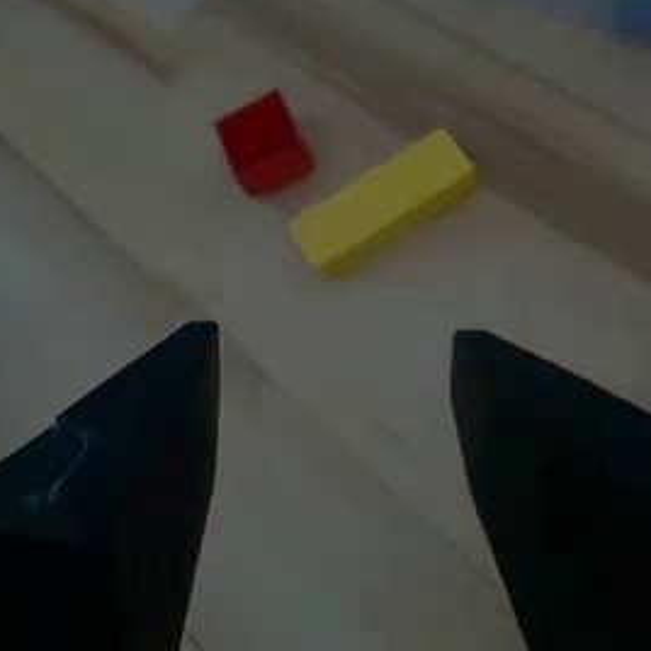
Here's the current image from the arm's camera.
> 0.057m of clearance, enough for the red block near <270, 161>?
yes
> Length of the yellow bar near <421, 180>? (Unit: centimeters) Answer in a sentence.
The estimated length of the yellow bar near <421, 180> is 7.2cm.
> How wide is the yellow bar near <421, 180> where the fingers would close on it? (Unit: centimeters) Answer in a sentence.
To fit around the yellow bar near <421, 180>, the fingers should spread 2.8cm.
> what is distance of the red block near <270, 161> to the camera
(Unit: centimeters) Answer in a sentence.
The z-distance from the camera to the red block near <270, 161> is 32.4cm.
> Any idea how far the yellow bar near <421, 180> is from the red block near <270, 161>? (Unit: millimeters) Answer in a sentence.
The straight-line distance between the yellow bar near <421, 180> and the red block near <270, 161> is 62mm.
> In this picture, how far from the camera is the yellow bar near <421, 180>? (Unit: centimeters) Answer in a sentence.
The depth of the yellow bar near <421, 180> is 30.6cm.
